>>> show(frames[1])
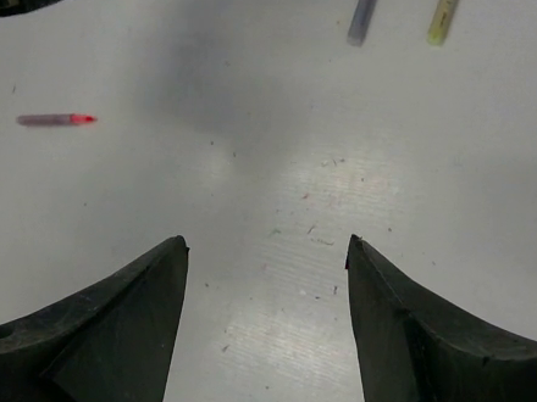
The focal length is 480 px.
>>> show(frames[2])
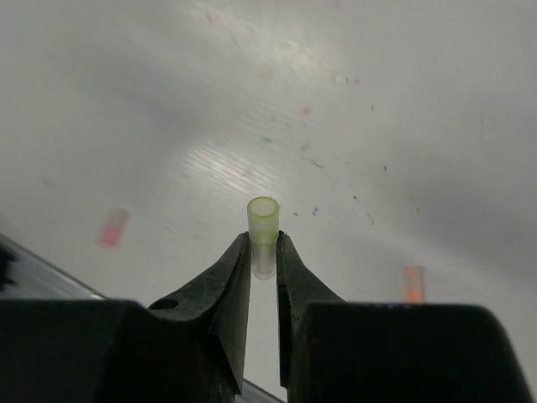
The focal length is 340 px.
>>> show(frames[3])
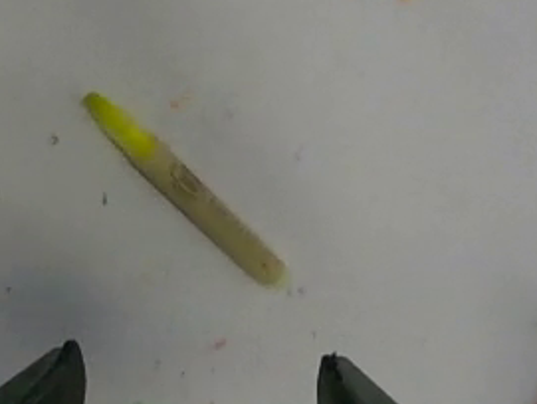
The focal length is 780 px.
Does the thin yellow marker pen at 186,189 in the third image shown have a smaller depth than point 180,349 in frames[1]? yes
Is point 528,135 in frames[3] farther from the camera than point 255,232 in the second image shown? yes
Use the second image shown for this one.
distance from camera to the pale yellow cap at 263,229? 5.4 in
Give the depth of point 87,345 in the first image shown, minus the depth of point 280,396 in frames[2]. -9.8 in
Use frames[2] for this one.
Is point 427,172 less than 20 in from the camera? yes
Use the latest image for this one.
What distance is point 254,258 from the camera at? 11.5 in
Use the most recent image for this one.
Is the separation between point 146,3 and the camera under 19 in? yes
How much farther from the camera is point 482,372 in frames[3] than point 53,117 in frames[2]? 2.5 in
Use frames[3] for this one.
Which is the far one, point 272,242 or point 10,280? point 272,242
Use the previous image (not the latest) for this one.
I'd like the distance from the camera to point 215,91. 11.5 in
